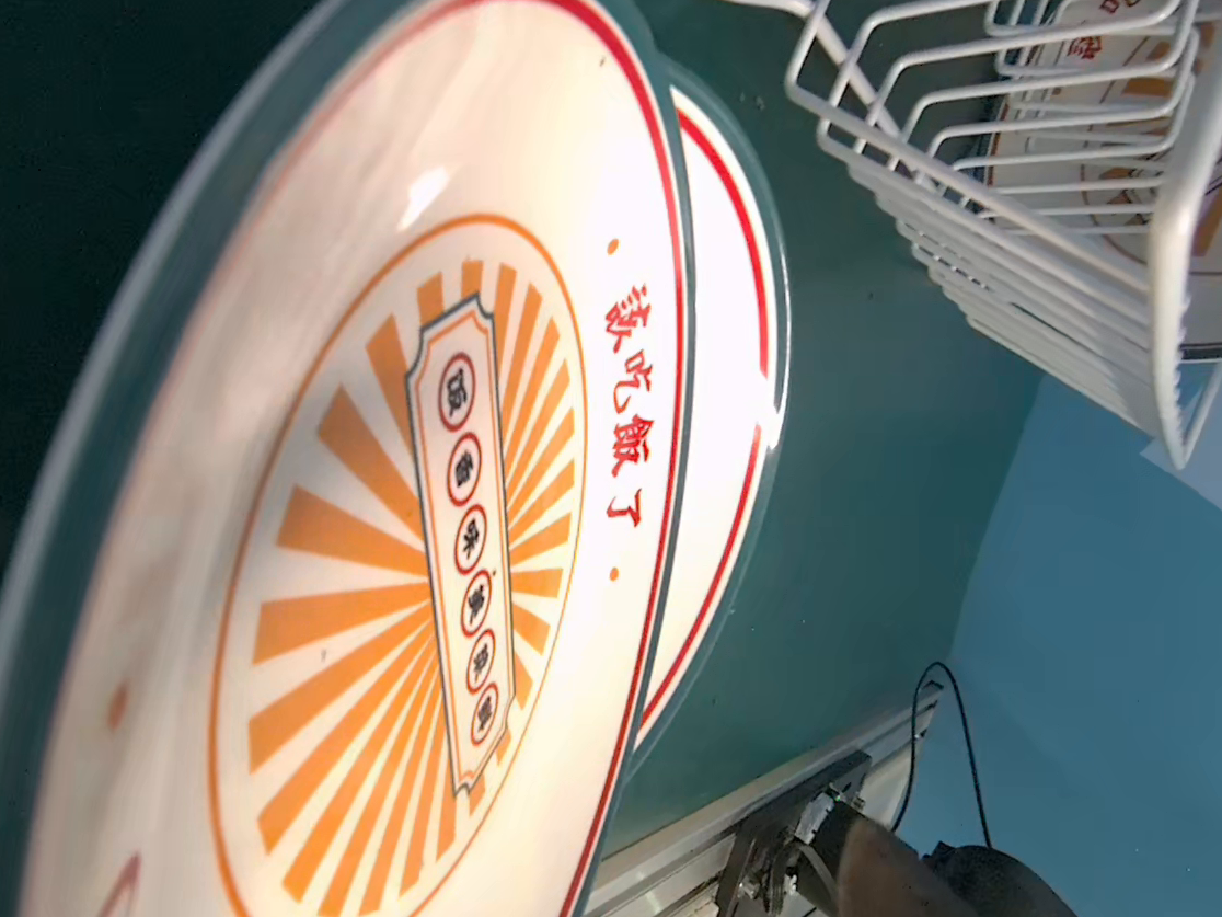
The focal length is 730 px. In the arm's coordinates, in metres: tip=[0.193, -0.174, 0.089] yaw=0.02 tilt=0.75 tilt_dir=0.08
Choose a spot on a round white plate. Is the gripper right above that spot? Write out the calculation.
Round white plate: pixel (479, 214)
Going straight down, the gripper lands at: (230, 580)
Gap right in the image: about 0.043 m
Gap up in the image: about 0.066 m
Image right, in the arm's axes = (cos(yaw), sin(yaw)) = (cos(0.02), sin(0.02)) = (1.000, 0.020)
Image up, in the arm's axes = (-sin(yaw), cos(yaw)) = (-0.020, 1.000)
Move = gap right * image right + gap up * image up = 0.043 * (1.000, 0.020) + 0.066 * (-0.020, 1.000) = (0.042, 0.067) m
New position = tip + move = (0.193, -0.174) + (0.042, 0.067) = (0.235, -0.107) m
Distance to move = sqrt(0.042^2 + 0.067^2) = 0.079 m
Lined up (within 0.02 m)? 0.079 >= 0.02, so no
